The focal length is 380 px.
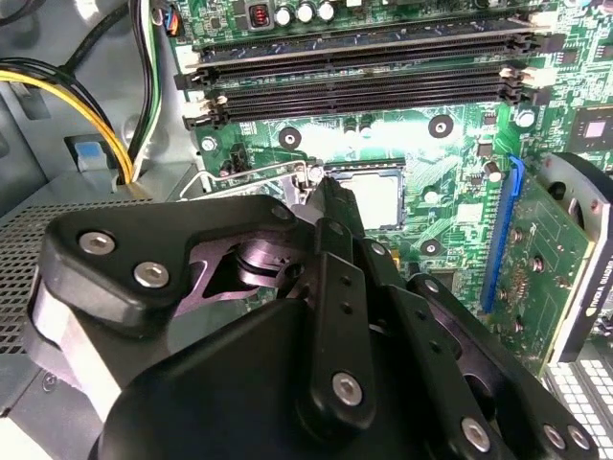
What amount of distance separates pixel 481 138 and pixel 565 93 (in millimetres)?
39

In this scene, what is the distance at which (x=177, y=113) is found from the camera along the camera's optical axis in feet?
0.665

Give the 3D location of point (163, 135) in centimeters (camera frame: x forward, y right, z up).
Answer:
(21.0, -7.9, 5.1)

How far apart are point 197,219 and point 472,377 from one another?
0.276 ft

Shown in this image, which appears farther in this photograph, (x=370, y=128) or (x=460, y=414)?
(x=370, y=128)

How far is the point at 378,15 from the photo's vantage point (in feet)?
0.525

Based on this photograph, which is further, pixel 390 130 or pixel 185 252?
pixel 390 130

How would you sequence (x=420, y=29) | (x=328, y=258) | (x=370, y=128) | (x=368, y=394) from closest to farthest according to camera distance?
1. (x=368, y=394)
2. (x=328, y=258)
3. (x=420, y=29)
4. (x=370, y=128)

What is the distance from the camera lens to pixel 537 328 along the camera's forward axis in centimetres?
17.3

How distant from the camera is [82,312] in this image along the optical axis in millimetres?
68

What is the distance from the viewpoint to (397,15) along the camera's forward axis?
0.524 feet

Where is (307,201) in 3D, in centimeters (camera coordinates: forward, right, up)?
(15.9, 0.1, 1.1)

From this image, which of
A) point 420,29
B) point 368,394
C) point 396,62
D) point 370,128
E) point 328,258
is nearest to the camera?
point 368,394

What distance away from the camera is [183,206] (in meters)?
0.095

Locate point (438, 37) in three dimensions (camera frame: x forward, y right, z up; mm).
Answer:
(136, 48, 69)

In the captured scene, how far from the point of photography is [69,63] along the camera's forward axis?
0.189m

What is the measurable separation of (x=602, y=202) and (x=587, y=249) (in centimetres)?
1.7

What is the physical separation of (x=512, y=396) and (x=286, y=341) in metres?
0.057

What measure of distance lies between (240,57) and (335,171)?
0.074 metres

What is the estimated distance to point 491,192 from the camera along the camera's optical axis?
203 mm

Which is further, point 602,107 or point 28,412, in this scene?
point 602,107

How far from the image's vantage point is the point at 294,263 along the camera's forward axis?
0.378 feet

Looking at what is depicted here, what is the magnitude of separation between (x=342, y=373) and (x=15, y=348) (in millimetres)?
108
